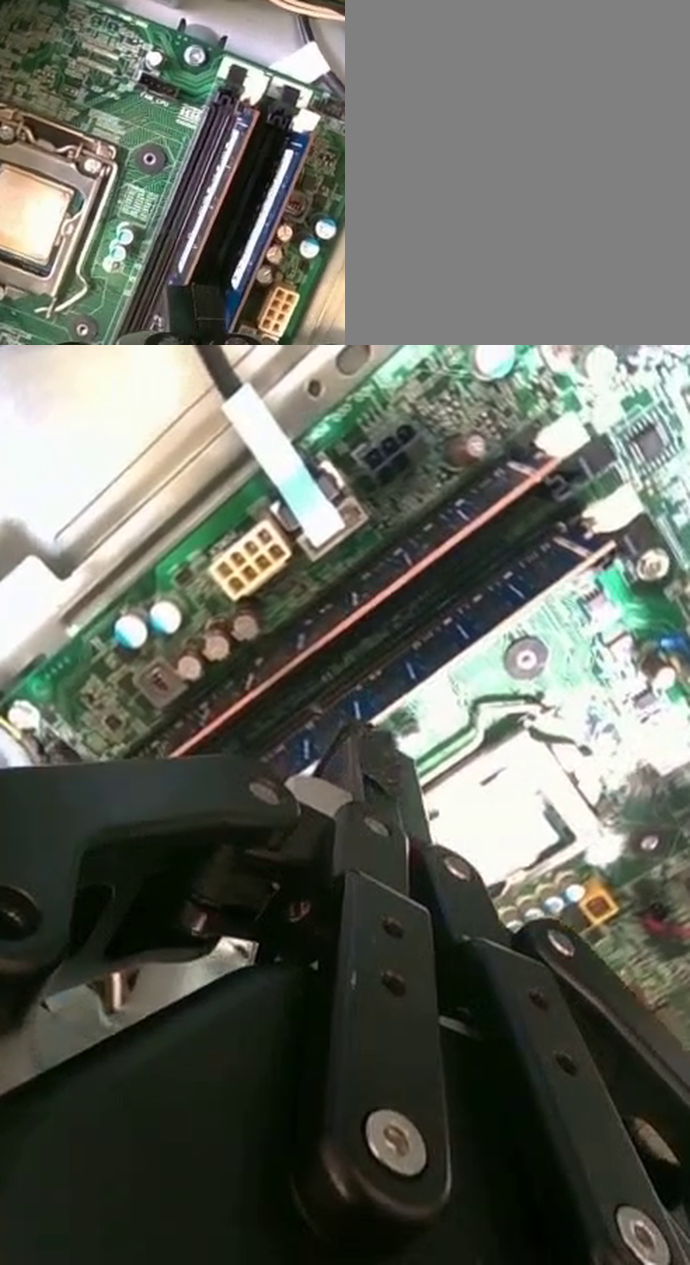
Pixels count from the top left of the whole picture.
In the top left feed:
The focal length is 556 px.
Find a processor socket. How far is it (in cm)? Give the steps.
Pixel: (34, 212)
Edges: (6, 283), (61, 125)
Apparent size = √((61 − 6)² + (283 − 125)²) = 167 px
Real size ≈ 6.7 cm
Distance = focal length × real size ÷ apparent size = 556 × 6.7 ÷ 167 = 22.3 cm
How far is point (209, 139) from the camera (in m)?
0.210
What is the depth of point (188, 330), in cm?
13.4
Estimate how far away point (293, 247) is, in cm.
22.0
